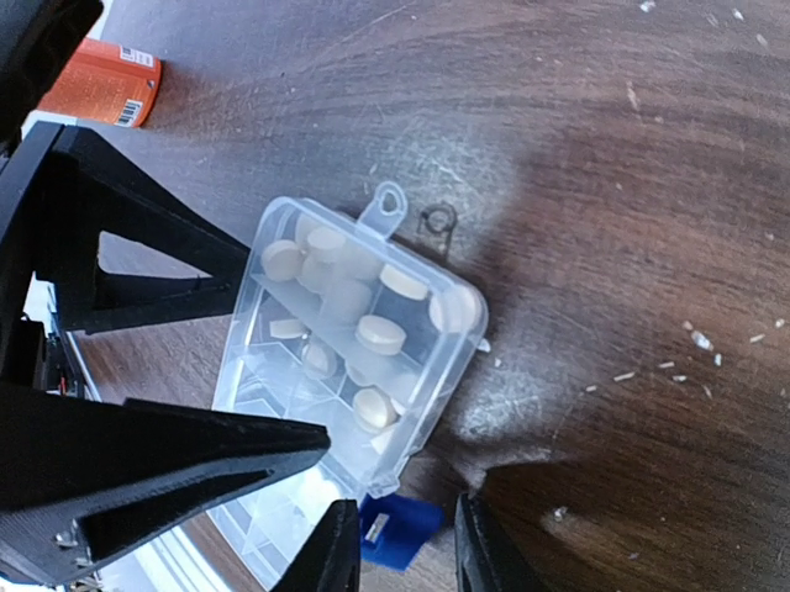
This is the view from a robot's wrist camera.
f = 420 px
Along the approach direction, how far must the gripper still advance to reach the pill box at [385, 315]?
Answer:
0.029 meters
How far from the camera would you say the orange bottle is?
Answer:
0.190 meters
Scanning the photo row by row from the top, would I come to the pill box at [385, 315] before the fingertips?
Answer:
yes
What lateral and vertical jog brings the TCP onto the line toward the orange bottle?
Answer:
left: 0.181 meters, up: 0.128 meters
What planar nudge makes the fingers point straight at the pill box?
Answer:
left: 0.005 meters, up: 0.041 meters
